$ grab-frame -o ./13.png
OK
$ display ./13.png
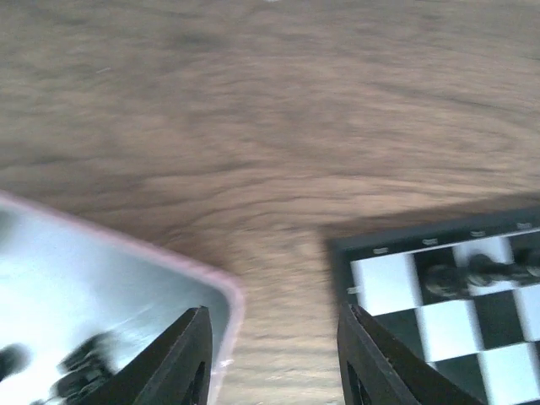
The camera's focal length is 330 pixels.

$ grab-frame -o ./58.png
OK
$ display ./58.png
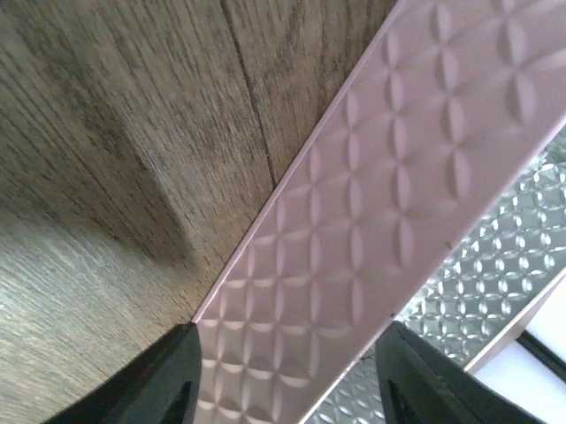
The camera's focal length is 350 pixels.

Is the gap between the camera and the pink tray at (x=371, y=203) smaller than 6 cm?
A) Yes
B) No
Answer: B
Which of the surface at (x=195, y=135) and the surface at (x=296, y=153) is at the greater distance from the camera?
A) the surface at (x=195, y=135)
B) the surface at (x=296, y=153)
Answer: B
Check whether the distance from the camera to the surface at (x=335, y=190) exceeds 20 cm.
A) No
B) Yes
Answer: A
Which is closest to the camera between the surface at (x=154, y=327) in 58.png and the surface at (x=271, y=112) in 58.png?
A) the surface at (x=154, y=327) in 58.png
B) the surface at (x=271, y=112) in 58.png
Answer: B
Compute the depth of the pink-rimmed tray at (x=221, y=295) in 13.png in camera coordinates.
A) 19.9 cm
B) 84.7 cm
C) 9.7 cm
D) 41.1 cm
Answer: A
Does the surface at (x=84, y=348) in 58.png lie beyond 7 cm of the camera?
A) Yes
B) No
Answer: A
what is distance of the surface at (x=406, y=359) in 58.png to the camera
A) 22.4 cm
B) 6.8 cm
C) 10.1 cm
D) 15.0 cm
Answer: B
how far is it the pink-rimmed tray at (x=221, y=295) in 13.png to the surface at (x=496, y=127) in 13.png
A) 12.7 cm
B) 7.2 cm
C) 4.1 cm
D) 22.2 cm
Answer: D
